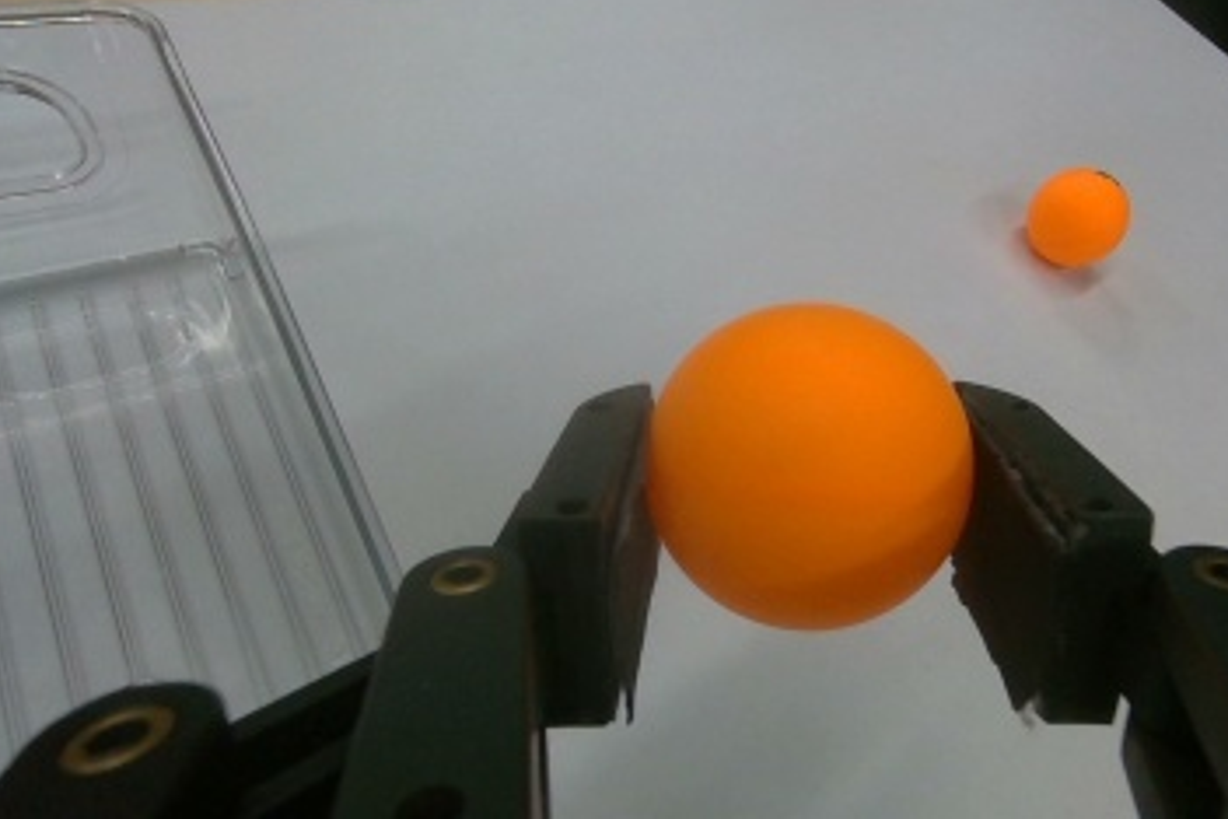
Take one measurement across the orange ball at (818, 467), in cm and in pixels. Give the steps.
Physical size ≈ 3.4 cm
Opposite edges: (652, 467), (970, 467)
Size in pixels = 970 - 652 = 318 px
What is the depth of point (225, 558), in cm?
18.0
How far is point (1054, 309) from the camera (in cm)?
31.3
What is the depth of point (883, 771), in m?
0.20
